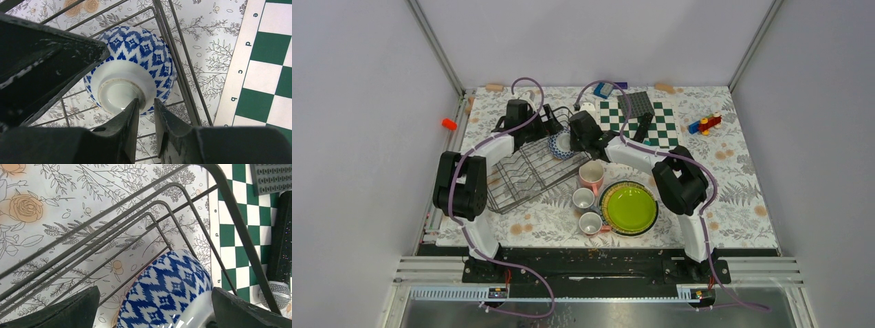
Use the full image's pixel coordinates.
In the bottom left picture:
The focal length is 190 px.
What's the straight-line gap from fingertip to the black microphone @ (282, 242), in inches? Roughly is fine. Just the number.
12

